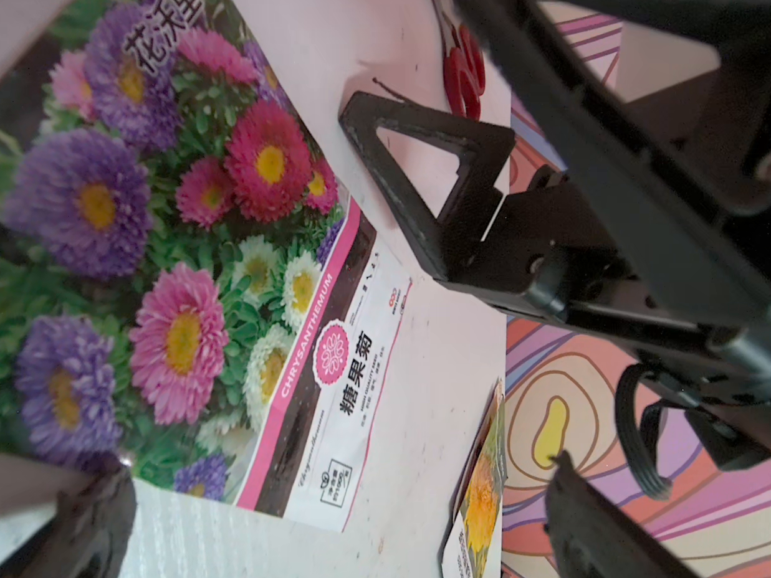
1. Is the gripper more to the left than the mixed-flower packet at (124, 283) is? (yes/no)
No
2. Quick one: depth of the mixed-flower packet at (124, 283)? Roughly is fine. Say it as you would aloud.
Nine centimetres
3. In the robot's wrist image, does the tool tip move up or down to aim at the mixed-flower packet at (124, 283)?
Up
